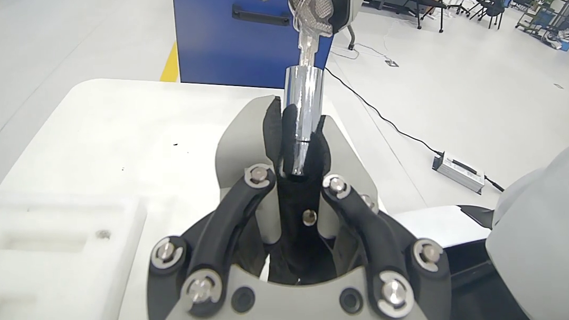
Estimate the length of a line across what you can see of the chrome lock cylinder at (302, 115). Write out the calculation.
Physical span: about 5.2 cm
Edge pixels: (301, 175), (304, 66)
Span in the image = sqrt((304 - 301)^2 + (175 - 66)^2) = 109 px
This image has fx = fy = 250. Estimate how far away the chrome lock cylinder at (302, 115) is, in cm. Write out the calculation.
Distance from the camera = focal length * physical span / span in the image = 250 * 5.2 / 109 = 11.9 cm
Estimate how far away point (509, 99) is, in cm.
256.7
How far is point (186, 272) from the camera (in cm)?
6.5
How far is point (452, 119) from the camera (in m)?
2.03
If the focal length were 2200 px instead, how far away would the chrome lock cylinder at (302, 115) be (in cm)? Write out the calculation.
Distance from the camera = focal length * physical span / span in the image = 2200 * 5.2 / 109 = 105.0 cm
